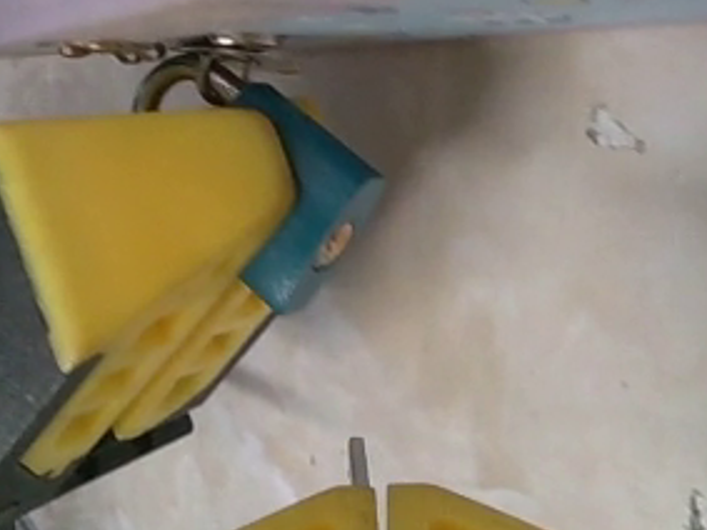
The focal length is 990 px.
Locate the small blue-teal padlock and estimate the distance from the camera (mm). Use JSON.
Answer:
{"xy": [311, 216], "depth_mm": 138}

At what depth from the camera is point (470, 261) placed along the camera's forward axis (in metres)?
0.17

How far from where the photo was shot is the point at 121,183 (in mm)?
131

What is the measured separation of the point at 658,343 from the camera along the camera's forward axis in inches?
5.27

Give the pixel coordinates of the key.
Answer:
(358,466)

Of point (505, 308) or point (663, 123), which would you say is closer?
point (663, 123)

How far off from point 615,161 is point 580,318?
0.081ft

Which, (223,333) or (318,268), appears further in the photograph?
(223,333)

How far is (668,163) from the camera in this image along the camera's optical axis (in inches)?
5.08

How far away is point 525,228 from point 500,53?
29 millimetres

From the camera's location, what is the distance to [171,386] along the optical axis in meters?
0.17

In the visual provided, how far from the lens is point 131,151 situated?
0.432 feet

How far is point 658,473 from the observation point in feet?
0.45

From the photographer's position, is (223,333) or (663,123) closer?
(663,123)

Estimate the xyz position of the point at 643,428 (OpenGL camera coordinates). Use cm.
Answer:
(4.0, -2.2, -13.8)

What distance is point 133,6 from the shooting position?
85 millimetres

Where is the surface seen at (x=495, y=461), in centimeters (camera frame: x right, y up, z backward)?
(2.4, -3.3, -16.9)

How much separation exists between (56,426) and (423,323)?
0.07 m

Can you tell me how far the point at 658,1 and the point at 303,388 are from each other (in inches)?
6.20
